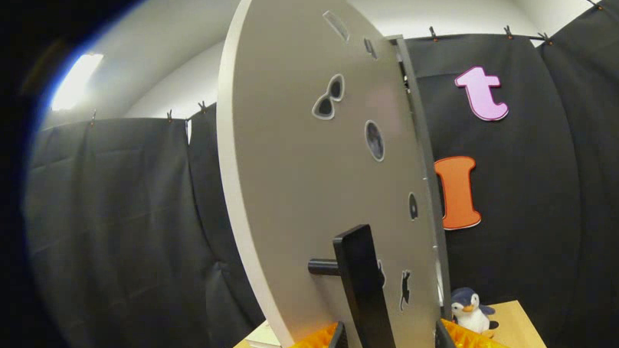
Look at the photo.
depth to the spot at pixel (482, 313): 464 mm
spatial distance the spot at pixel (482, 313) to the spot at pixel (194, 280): 1243 mm
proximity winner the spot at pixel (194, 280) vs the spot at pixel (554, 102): The spot at pixel (554, 102)
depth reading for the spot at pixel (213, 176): 1242 mm
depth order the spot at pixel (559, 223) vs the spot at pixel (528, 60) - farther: The spot at pixel (528, 60)
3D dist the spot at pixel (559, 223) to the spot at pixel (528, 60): 800 mm
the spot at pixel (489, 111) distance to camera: 735 mm
